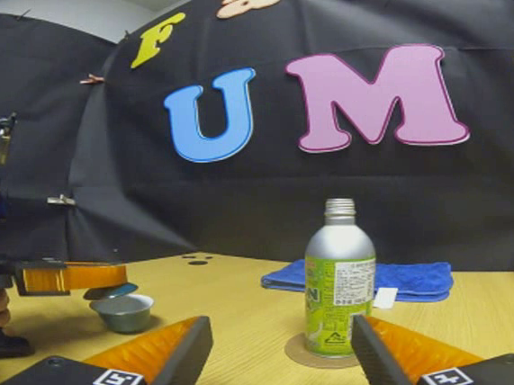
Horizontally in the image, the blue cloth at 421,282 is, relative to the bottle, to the right.
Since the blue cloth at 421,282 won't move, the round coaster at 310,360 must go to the right in the image to meet it.
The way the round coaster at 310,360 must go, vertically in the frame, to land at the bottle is up.
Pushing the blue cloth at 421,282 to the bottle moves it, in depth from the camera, closer
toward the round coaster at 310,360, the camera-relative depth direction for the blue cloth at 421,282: closer
